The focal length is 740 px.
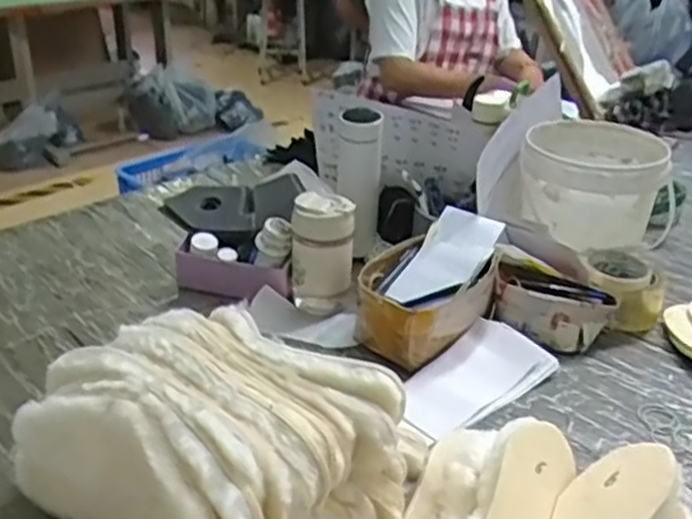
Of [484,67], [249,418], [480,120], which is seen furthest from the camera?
[484,67]

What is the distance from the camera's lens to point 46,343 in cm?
91.1

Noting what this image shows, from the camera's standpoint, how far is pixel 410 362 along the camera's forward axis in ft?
2.962

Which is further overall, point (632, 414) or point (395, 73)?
point (395, 73)

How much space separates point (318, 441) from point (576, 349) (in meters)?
0.513

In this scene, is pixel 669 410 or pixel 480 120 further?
pixel 480 120

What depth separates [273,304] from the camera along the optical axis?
39.05 inches

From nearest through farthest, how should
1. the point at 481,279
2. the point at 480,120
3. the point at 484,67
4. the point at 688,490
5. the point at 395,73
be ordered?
the point at 688,490, the point at 481,279, the point at 480,120, the point at 395,73, the point at 484,67

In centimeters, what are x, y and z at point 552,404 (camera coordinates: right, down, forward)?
(24.3, 17.1, 86.9)

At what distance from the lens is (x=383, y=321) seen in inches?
35.55

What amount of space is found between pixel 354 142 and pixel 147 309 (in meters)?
0.368

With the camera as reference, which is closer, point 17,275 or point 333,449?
point 333,449

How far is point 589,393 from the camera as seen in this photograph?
89.0cm

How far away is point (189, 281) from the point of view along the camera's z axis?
3.380ft

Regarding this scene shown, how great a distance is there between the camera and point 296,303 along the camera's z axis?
1012 millimetres

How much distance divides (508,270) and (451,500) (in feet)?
1.404

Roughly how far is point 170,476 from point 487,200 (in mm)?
655

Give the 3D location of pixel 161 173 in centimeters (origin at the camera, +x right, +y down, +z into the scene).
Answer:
(-45.7, -21.4, 182.6)

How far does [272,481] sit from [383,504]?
144 mm

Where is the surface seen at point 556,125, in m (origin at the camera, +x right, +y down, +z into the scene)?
(0.317, -0.201, 1.111)

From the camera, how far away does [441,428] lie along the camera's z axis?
0.835m

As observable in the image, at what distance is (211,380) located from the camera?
59.6 cm

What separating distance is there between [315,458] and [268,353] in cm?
12.7
